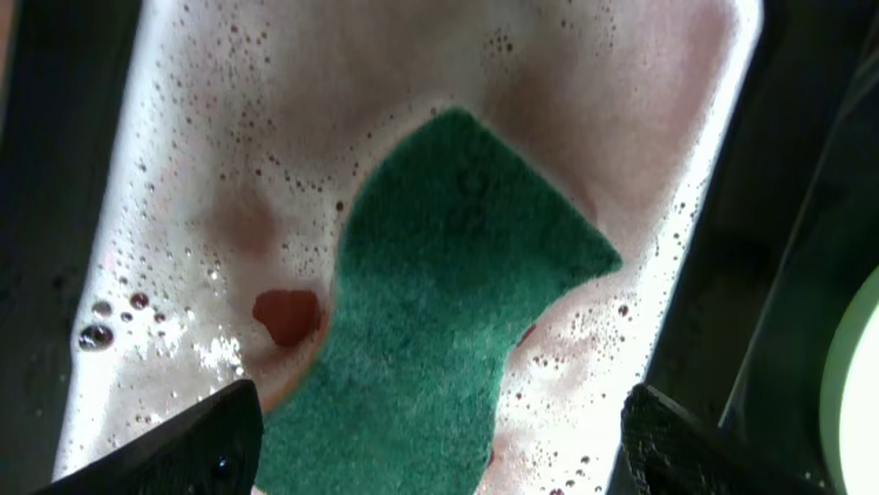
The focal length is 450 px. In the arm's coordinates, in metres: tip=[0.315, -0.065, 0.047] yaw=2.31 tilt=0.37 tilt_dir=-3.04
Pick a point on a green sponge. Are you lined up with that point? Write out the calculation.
Green sponge: at (469, 248)
Where the gripper would land: (417, 357)
Gap right in the image: about 0.013 m
Gap up in the image: about 0.030 m
Image right, in the arm's axes = (cos(yaw), sin(yaw)) = (cos(2.31), sin(2.31)) = (-0.674, 0.739)
Image up, in the arm's axes = (-sin(yaw), cos(yaw)) = (-0.739, -0.674)
Move = gap right * image right + gap up * image up = 0.013 * (-0.674, 0.739) + 0.030 * (-0.739, -0.674) = (-0.031, -0.011) m
Goal = tip + move = (0.315, -0.065) + (-0.031, -0.011) = (0.284, -0.076) m
Distance to move = sqrt((-0.031)^2 + (-0.011)^2) = 0.033 m
Lined up (within 0.02 m)? 0.033 >= 0.02, so no
